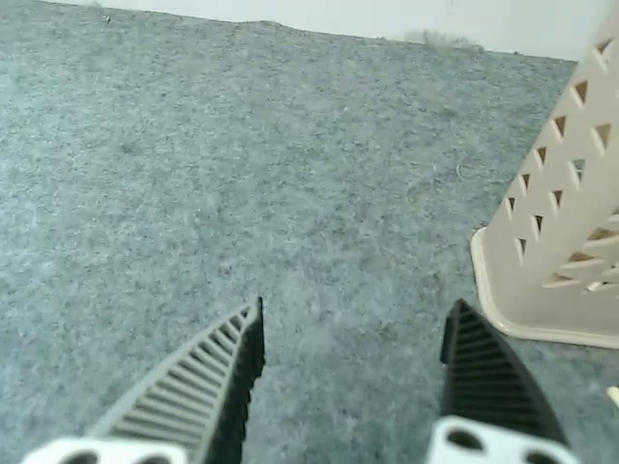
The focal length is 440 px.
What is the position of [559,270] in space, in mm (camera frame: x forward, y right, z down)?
(168, 96, 14)

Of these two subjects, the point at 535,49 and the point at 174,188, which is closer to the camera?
the point at 174,188

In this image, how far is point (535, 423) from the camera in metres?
0.079

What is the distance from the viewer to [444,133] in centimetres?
30.3

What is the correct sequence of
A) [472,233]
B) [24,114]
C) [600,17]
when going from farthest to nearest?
[600,17]
[24,114]
[472,233]

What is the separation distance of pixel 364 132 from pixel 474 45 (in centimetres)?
18.2

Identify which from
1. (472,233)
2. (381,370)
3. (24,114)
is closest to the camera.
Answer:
(381,370)

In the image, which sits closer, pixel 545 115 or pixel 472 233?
pixel 472 233

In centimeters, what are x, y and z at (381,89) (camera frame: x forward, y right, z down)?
(33.4, 5.6, -11.0)

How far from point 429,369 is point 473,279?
0.058 m

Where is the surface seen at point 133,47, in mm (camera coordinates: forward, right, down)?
(365, -145, -155)

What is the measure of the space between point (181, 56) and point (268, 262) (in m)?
0.222

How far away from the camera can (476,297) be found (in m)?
0.224

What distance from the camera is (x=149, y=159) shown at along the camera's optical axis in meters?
0.280

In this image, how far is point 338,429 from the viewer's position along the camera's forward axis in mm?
184

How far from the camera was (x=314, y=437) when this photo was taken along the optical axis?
182 mm

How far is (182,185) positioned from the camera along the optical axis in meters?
0.267

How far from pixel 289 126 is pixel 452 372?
23.9 centimetres

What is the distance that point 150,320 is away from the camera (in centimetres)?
21.1

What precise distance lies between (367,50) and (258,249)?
0.733 feet

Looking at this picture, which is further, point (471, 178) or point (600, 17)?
point (600, 17)

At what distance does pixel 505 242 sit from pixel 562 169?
4.8 cm

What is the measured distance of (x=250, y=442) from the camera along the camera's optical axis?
0.590 feet
